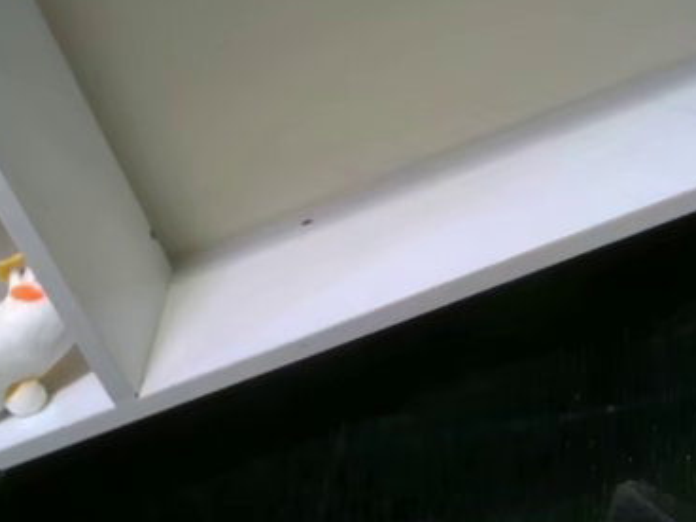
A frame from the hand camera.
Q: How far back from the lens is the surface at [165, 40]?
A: approximately 41.8 cm
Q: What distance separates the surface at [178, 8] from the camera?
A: approximately 41.2 cm
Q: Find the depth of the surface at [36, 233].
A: approximately 27.4 cm
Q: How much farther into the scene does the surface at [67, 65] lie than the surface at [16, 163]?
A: approximately 13.1 cm
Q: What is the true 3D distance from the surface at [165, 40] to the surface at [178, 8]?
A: approximately 2.2 cm
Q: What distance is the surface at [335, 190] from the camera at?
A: approximately 47.6 cm
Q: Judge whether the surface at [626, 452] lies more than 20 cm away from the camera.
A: yes
